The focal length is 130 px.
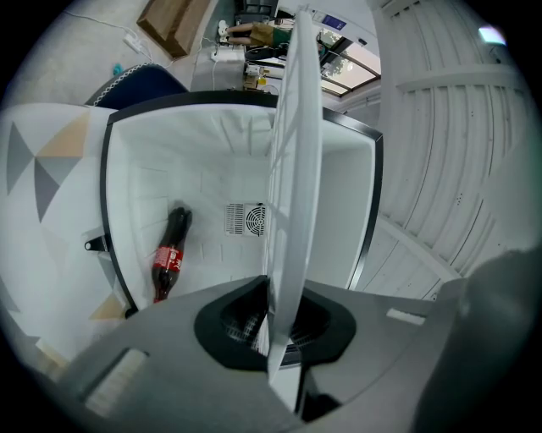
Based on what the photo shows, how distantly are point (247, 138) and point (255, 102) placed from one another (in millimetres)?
83

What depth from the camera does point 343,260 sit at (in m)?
0.218

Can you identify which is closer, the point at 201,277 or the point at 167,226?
the point at 167,226

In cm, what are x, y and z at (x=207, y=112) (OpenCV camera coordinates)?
(-8.2, -13.1, 13.0)

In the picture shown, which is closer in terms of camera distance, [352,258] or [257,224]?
[352,258]

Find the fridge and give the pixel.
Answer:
(145,151)

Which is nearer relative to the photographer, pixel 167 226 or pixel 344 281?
pixel 344 281

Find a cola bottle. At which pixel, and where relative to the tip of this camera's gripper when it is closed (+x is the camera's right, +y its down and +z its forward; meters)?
[169,254], offset (-0.227, 0.036, 0.118)

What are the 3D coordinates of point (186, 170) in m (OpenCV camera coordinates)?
(-0.235, -0.120, 0.310)

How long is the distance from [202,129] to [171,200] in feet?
0.803

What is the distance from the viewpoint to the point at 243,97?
123 mm

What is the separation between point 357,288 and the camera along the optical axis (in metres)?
1.840

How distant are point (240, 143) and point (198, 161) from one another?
159 mm

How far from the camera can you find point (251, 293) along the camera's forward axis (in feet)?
0.259

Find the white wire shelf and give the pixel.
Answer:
[296,151]

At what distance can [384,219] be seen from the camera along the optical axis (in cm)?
139.7

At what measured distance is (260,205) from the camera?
0.360 meters

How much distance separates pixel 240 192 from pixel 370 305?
347 millimetres

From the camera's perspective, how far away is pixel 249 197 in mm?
355

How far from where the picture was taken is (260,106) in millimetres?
129
